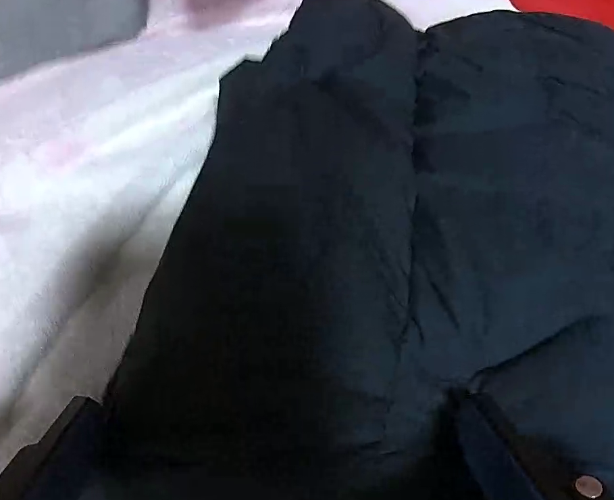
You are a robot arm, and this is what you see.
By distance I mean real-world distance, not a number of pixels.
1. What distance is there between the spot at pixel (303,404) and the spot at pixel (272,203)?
That's roughly 6.0cm.
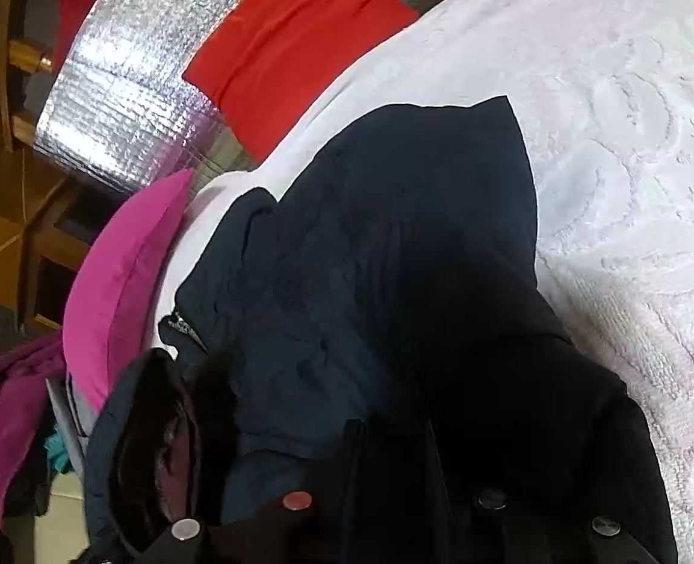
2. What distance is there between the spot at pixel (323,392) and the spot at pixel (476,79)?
That's roughly 22.9cm.
